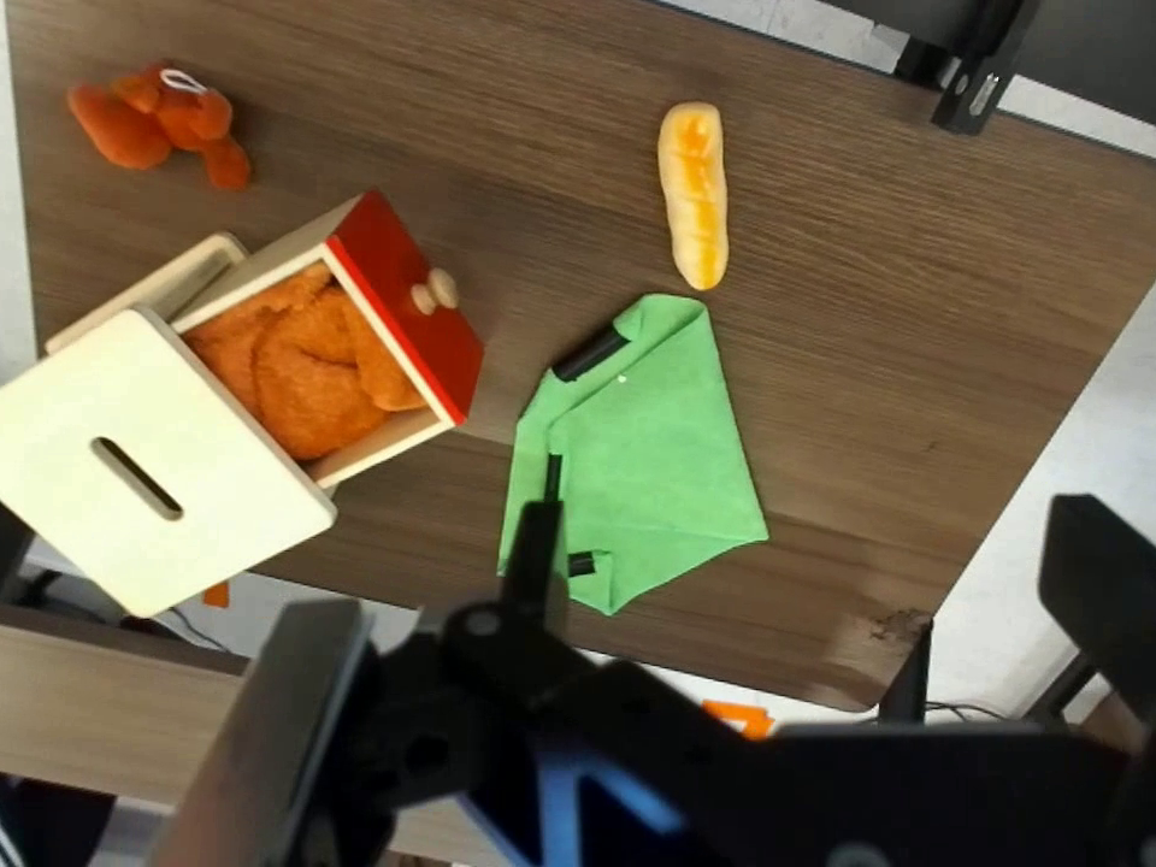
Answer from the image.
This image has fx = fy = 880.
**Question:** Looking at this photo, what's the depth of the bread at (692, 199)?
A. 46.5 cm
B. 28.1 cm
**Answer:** A

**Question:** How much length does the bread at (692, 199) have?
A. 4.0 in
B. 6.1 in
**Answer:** A

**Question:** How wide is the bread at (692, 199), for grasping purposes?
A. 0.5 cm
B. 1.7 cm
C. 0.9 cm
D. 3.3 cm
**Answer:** D

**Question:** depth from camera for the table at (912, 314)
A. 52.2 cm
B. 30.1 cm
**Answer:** A

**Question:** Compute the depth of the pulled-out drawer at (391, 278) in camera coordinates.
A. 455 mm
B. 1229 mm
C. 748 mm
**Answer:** A

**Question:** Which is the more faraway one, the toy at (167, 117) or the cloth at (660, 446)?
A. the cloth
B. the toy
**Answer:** A

